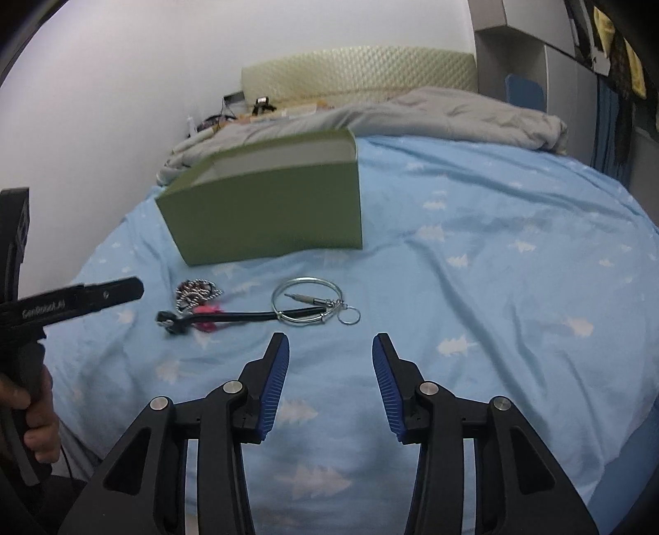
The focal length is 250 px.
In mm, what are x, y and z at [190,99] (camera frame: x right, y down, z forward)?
(-1044, -1335, 1376)

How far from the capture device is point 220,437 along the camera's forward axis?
52 millimetres

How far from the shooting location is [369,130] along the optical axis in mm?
670

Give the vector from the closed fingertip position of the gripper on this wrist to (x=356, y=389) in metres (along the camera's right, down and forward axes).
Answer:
(0.018, 0.040, 0.027)

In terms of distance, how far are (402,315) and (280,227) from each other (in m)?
0.154

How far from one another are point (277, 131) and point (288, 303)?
68.4cm

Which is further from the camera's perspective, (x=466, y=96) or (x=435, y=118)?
(x=466, y=96)

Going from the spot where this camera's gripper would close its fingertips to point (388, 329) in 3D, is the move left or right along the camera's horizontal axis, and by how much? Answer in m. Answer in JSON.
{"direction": "right", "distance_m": 0.047}

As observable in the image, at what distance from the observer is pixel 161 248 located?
0.359m

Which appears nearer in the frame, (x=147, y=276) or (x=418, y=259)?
(x=418, y=259)

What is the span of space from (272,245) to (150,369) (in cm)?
18.8

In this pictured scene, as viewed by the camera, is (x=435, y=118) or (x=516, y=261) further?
(x=435, y=118)

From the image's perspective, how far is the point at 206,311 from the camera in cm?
22.3

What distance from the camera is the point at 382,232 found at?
0.978 ft

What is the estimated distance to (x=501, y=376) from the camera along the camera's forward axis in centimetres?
13.9

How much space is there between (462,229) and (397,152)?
1.195 feet

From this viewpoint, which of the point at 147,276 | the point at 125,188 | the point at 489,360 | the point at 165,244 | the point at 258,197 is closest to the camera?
the point at 489,360

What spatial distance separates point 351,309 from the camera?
0.707ft

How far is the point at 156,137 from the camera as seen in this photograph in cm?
112.0

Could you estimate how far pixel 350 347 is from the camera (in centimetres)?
18.3

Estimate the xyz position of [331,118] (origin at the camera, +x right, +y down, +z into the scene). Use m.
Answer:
(0.014, -0.486, 0.682)

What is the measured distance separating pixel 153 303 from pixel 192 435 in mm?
268

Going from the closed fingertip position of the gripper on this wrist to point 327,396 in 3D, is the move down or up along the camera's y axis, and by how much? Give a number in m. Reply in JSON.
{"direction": "down", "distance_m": 0.044}

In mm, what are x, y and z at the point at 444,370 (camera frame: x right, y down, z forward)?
(83, 68, 156)

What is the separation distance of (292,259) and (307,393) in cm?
14.7

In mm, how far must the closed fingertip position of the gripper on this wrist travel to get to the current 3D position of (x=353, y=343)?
63

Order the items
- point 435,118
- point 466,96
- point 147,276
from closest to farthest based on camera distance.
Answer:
1. point 147,276
2. point 435,118
3. point 466,96
